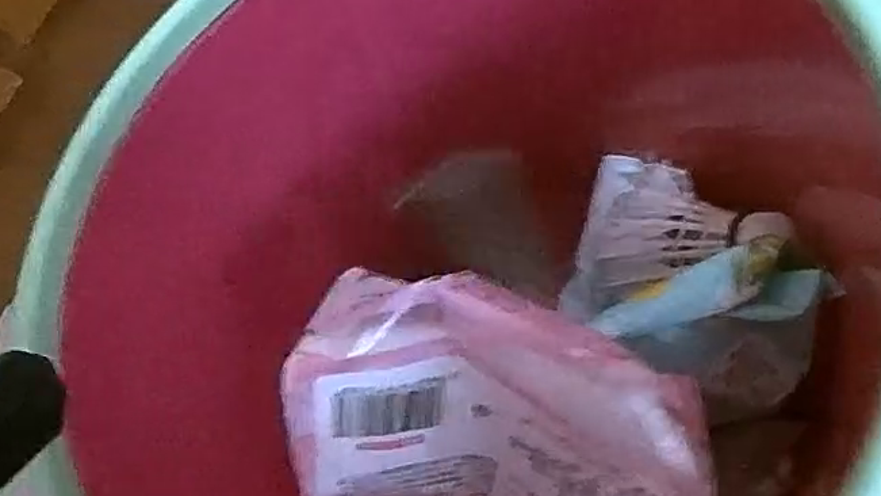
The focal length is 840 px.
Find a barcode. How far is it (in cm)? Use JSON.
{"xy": [357, 407], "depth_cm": 24.2}
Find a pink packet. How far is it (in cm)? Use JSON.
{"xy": [455, 420], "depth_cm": 25.5}
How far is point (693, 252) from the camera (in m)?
0.32
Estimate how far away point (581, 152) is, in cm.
34.7
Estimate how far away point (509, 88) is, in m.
0.31
